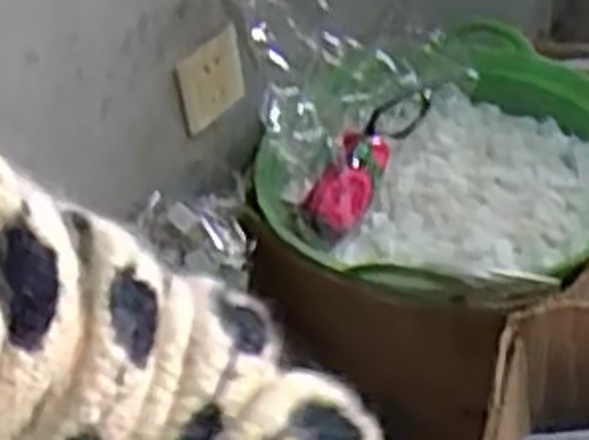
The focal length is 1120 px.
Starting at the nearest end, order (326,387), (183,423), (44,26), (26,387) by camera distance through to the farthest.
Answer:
(26,387) < (183,423) < (326,387) < (44,26)

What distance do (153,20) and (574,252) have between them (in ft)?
1.50

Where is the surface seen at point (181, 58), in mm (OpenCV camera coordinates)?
(-111, -160, 1104)

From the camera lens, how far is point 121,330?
0.982 feet

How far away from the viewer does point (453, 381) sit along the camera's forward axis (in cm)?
106.6

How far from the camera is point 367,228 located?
44.71 inches

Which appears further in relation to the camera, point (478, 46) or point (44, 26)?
point (478, 46)

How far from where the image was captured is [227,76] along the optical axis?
1141 mm

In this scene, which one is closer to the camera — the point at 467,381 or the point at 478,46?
the point at 467,381

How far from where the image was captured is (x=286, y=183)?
115.8 centimetres

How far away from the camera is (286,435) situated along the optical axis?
0.31 meters

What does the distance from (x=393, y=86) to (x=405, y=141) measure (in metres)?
0.06

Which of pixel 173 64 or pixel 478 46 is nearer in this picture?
pixel 173 64

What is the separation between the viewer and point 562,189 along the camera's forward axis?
3.810ft

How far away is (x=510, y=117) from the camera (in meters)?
1.29

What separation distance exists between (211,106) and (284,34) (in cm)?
10.5

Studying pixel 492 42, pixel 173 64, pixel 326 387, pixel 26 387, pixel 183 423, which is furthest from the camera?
pixel 492 42

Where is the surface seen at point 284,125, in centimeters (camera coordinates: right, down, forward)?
(-1.0, -9.7, 115.0)

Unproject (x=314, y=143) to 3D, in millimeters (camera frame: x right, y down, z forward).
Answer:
(21, -79, 1150)

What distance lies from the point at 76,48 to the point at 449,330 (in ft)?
1.41

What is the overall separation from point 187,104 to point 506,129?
0.38 m

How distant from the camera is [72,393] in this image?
0.946 ft

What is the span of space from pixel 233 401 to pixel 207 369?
0.01 m
